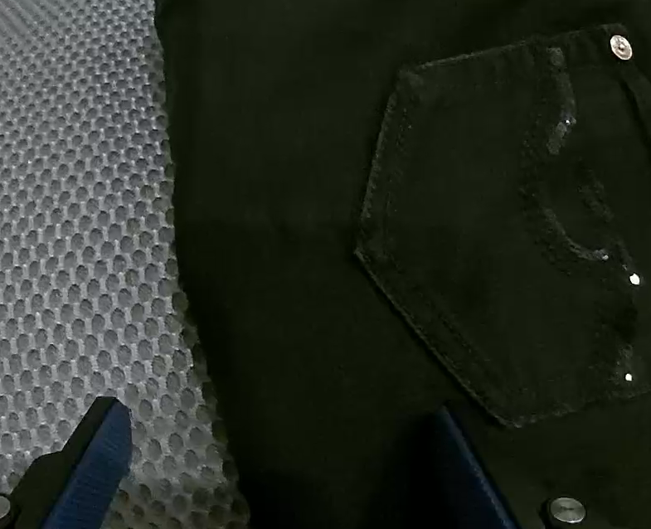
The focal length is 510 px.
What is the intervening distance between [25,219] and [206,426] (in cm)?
8.5

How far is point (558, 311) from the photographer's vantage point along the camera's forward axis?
0.13 meters

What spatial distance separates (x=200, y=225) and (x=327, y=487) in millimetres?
73

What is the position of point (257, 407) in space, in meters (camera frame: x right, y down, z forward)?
(-0.016, 0.034, 0.118)

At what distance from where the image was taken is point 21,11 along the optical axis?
173 millimetres

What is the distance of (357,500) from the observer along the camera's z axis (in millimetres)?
110

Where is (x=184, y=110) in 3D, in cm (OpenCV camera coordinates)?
(-3.9, -4.4, 13.6)

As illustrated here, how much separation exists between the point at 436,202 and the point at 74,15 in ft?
0.54

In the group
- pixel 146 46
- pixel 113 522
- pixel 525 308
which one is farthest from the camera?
pixel 146 46

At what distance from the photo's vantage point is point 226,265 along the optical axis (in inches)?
5.01

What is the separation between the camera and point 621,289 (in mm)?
139

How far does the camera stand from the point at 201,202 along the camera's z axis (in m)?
0.13

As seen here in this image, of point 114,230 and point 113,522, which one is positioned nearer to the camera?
point 113,522

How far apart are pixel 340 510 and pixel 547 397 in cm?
6.2

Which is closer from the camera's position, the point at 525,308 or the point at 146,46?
the point at 525,308

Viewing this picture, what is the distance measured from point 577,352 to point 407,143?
7.6 cm

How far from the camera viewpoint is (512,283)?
0.13 m

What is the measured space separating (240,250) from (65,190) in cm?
6.6

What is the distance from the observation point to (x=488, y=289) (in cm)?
13.1

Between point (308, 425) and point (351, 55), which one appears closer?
point (308, 425)

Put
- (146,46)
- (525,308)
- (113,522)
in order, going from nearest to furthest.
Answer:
1. (113,522)
2. (525,308)
3. (146,46)

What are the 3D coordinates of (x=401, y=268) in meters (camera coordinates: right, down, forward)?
(0.019, 0.001, 0.129)

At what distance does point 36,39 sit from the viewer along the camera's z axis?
0.17 meters
